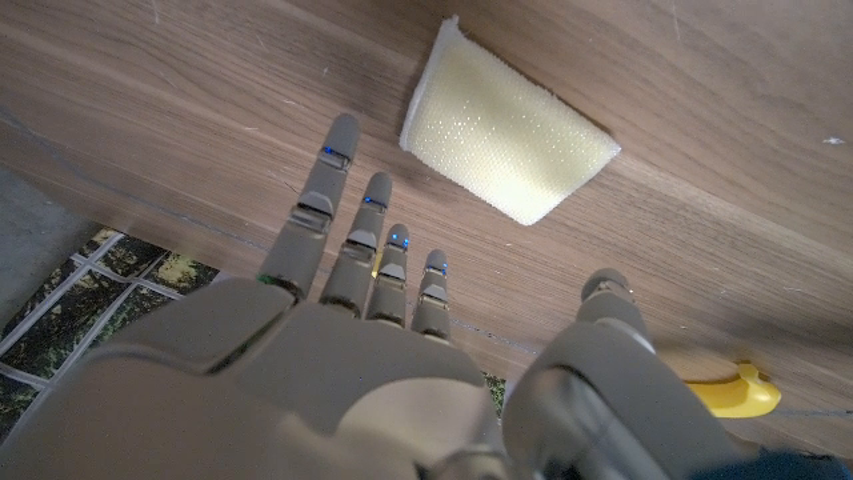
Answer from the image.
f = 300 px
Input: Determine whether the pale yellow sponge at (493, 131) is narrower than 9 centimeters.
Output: Yep
